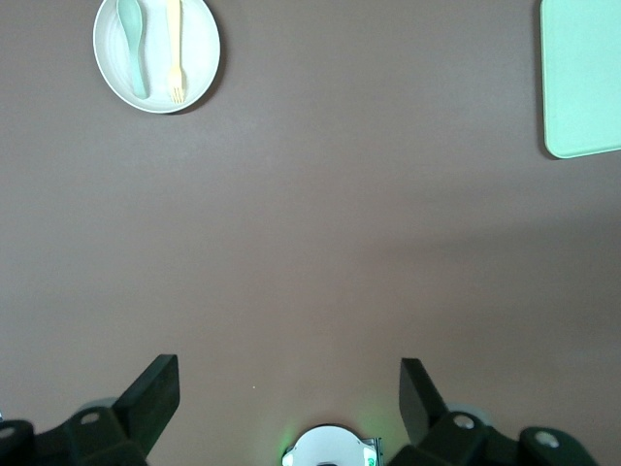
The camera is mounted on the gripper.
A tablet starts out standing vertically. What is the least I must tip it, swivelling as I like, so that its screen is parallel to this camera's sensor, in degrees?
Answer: 79
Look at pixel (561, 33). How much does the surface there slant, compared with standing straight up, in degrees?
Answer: 90
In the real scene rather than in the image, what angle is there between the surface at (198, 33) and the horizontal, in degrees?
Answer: 2
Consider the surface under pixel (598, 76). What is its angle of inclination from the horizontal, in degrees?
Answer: 26
